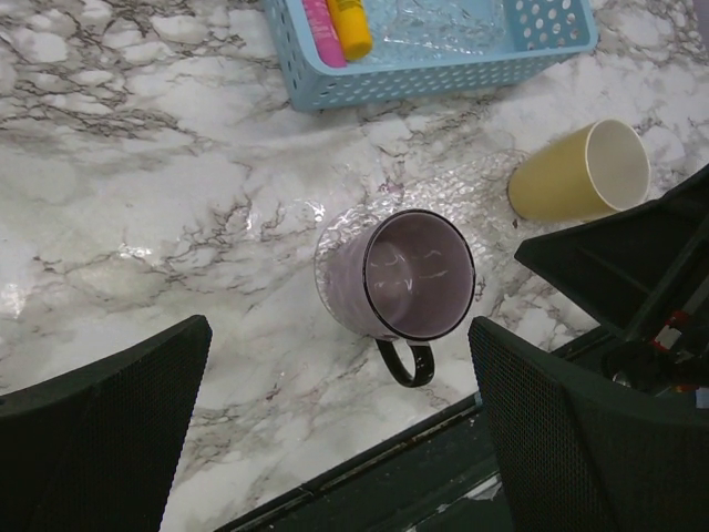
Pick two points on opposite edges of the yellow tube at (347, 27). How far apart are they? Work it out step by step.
Real span: about 2.6 cm
Endpoints: (336, 31), (367, 22)
Span in the image = sqrt((367 - 336)^2 + (31 - 22)^2) = 32 px
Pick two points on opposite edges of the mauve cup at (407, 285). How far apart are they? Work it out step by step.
Real span: about 9.1 cm
Endpoints: (359, 236), (451, 330)
Span in the image = sqrt((451 - 359)^2 + (330 - 236)^2) = 132 px
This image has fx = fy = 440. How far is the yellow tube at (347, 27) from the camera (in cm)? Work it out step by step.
Distance from the camera = focal length * real span / span in the image = 440 * 2.6 / 32 = 35.8 cm
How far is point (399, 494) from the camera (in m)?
0.372
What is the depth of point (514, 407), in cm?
10.8
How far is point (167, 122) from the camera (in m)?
0.322
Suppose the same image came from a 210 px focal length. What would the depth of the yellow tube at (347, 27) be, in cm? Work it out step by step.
Distance from the camera = focal length * real span / span in the image = 210 * 2.6 / 32 = 17.1 cm
